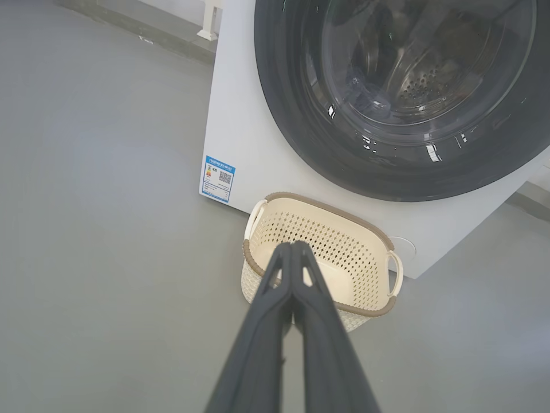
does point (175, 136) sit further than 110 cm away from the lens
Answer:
No
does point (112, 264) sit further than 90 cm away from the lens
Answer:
No
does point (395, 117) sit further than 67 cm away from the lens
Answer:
No
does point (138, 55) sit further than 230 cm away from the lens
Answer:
No
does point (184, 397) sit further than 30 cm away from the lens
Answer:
Yes
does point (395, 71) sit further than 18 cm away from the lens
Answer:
Yes
